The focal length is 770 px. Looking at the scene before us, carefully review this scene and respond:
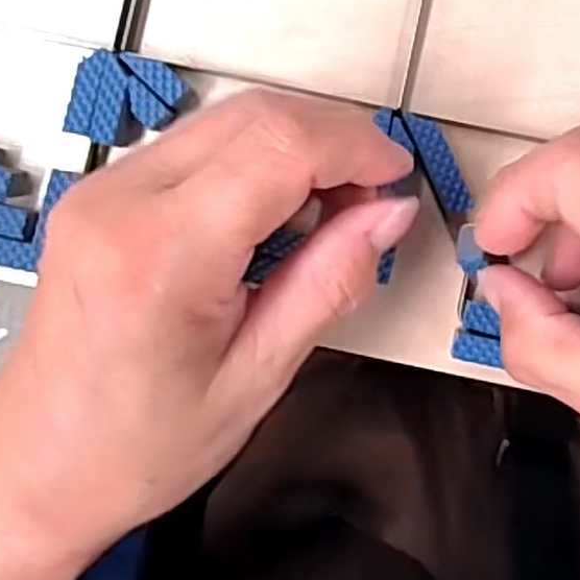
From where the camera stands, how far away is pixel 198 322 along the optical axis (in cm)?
17.6

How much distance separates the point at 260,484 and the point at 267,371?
0.229 metres

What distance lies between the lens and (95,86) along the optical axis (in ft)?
0.801

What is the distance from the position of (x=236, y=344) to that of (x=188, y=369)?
0.054 ft

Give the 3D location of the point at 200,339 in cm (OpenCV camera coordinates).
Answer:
(-1.9, 1.0, 17.9)

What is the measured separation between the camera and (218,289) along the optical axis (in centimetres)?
17.5

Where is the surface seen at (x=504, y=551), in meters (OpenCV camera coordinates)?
(0.101, 0.119, 0.375)

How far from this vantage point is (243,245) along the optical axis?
17.1cm

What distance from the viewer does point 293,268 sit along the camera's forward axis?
0.194 meters

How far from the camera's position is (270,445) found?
423 millimetres

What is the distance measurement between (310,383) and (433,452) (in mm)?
85

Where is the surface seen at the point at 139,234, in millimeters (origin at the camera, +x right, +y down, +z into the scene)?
(-31, -13, 169)

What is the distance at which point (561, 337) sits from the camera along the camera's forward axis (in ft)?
0.626

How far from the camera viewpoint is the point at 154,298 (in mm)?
168

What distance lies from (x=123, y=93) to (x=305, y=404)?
9.28 inches

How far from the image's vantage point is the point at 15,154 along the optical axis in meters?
0.262

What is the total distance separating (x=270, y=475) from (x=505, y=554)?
119 mm
